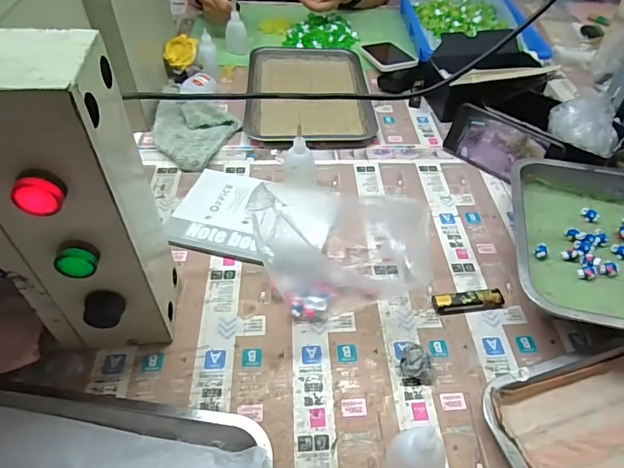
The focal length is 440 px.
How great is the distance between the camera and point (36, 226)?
32.2 cm

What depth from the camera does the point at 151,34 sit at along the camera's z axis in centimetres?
72.9

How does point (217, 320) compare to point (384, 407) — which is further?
point (217, 320)

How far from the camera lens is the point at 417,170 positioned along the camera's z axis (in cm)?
64.4

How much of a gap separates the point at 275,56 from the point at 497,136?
461mm

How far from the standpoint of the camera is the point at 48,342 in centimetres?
42.9

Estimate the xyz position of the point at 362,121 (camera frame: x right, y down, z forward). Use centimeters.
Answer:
(8.4, -18.5, 71.9)

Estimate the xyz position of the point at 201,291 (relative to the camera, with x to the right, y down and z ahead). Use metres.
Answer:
(-0.121, 0.063, 0.494)

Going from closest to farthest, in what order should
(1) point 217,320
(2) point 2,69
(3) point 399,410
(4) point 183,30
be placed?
(2) point 2,69 < (3) point 399,410 < (1) point 217,320 < (4) point 183,30

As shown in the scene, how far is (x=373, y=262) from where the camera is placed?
52.5cm

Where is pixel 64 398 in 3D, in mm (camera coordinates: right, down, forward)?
(-215, 143, 401)

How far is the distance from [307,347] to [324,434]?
86 millimetres

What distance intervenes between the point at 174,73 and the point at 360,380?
62.8 cm

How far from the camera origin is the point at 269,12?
100.4cm

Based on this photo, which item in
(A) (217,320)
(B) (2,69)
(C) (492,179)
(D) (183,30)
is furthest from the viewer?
(D) (183,30)

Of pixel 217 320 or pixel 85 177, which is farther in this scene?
pixel 217 320

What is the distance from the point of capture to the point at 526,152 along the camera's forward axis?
606mm

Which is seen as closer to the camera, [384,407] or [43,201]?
[43,201]

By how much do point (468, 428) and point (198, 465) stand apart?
0.775 ft

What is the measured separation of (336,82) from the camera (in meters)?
0.807

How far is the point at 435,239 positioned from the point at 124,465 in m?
0.403

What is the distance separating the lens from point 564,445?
1.268 ft

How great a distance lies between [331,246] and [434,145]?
272 mm
